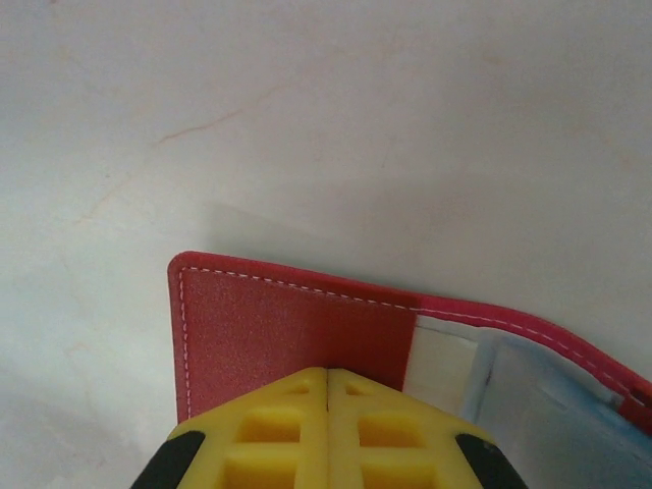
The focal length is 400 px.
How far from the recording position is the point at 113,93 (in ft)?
0.341

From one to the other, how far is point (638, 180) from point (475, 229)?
2.7cm

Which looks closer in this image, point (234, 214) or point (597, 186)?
point (597, 186)

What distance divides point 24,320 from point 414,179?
0.162 meters

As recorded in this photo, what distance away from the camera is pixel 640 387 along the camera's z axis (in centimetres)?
7.5

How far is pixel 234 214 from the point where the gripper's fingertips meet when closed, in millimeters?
48

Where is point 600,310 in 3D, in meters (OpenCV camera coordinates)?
(0.053, 0.013, 0.076)

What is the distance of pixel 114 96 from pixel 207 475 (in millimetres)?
95

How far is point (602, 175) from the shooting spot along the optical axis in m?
0.069

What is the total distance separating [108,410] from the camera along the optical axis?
155 millimetres

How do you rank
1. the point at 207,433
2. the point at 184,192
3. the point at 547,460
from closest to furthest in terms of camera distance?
1. the point at 207,433
2. the point at 547,460
3. the point at 184,192

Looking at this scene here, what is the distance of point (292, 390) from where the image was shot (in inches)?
3.13

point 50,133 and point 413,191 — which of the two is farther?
point 50,133

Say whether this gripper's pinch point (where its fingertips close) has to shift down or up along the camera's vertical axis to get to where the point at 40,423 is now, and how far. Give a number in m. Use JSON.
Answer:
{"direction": "down", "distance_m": 0.048}

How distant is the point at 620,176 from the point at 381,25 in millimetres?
50

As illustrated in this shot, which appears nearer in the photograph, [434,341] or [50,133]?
[434,341]

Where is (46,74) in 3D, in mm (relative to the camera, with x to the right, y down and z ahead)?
(-78, -48, 111)

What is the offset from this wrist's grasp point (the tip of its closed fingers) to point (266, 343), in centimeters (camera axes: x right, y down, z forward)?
(-1.5, -1.0, 0.2)

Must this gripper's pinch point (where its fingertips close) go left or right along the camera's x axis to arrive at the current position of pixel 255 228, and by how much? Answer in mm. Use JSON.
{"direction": "left", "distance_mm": 19}

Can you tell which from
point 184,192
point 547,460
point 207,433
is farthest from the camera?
point 184,192

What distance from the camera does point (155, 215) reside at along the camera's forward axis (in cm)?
11.2

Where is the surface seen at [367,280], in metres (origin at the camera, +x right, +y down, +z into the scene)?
(0.010, 0.008, 0.093)

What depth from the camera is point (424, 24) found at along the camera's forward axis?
72 millimetres

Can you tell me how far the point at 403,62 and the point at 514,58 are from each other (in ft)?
0.063

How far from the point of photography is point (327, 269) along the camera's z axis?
9.6cm

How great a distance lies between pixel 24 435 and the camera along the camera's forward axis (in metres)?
0.191

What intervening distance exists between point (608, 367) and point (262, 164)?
3.27 inches
